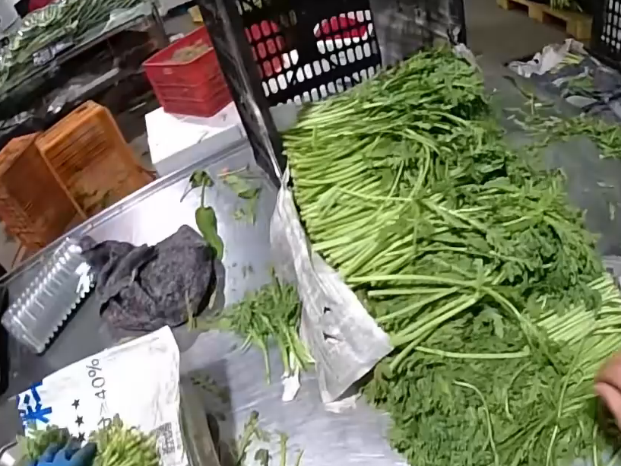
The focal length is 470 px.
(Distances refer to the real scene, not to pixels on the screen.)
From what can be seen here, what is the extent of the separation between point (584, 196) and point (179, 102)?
6.448 ft

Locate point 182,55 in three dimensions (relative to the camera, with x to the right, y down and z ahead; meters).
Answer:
(-0.625, -0.868, 2.085)

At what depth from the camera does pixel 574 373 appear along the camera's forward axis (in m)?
0.48

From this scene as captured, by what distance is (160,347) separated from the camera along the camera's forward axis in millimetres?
560

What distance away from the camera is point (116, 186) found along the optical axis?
267.6 centimetres

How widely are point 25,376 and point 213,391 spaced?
45.1cm

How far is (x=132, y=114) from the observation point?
10.895 ft

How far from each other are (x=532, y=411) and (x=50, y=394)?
2.073 ft

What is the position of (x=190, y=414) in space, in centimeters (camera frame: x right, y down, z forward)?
(-16.0, 22.8, 55.6)

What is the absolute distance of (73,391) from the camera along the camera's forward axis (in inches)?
21.69

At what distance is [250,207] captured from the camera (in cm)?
91.1

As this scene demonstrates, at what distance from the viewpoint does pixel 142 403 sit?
536mm

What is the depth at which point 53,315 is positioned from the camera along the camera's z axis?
0.82m

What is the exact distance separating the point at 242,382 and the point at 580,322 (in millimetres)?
486

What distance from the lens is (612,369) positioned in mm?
339

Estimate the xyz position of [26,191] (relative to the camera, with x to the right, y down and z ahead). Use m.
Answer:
(-1.660, -0.305, 2.368)
